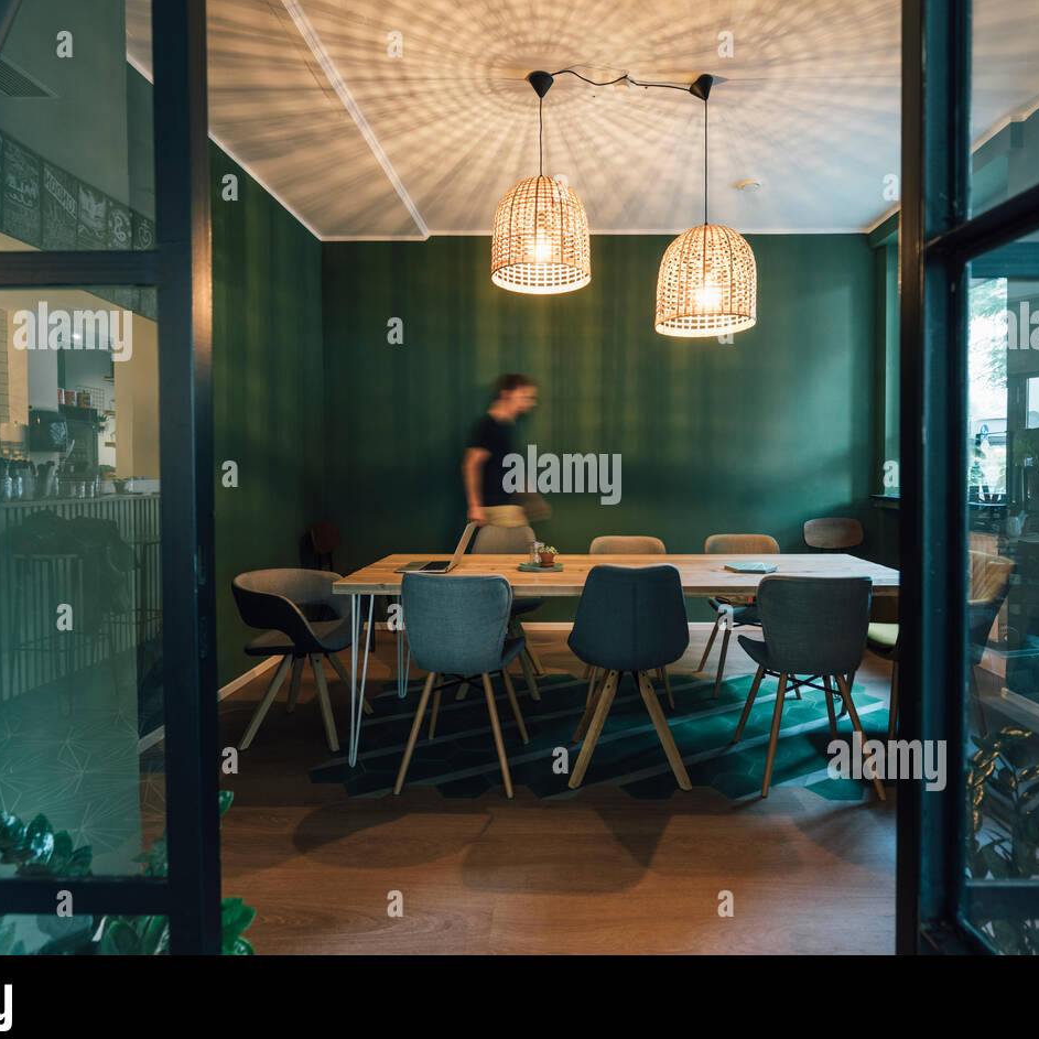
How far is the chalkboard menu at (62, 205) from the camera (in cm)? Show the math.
Edge pixels: (55, 165), (55, 248)
Physical size ≈ 16.5 cm
Size in pixels = 248 - 165 = 83 px
Focal length ≈ 660 px
Distance = focal length * physical size / size in pixels = 660 * 16.5 / 83 = 131.2 cm
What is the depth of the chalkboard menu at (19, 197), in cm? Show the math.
Edge pixels: (22, 146), (21, 241)
Physical size ≈ 19.3 cm
Size in pixels = sqrt((22 - 21)^2 + (241 - 146)^2) = 95 px
Distance = focal length * physical size / size in pixels = 660 * 19.3 / 95 = 134.1 cm
